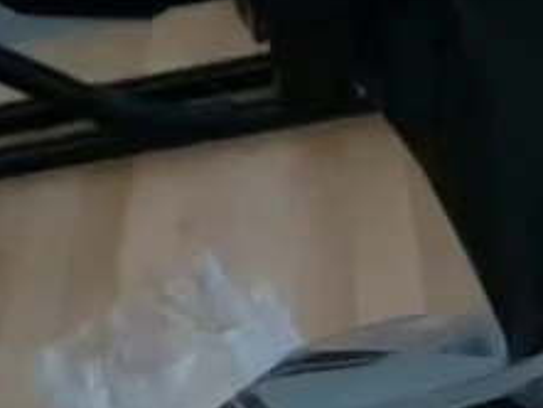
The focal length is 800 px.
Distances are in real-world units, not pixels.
From the spot at [224, 175] to the spot at [460, 394] it is 53.3cm.
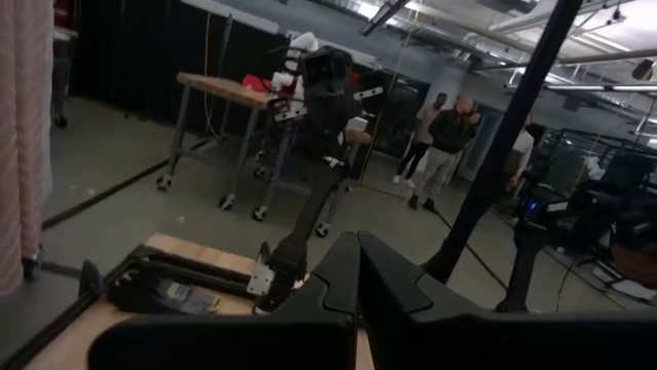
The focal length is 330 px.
From the spot at [166, 263] to the spot at [37, 120] it is 88.3cm.
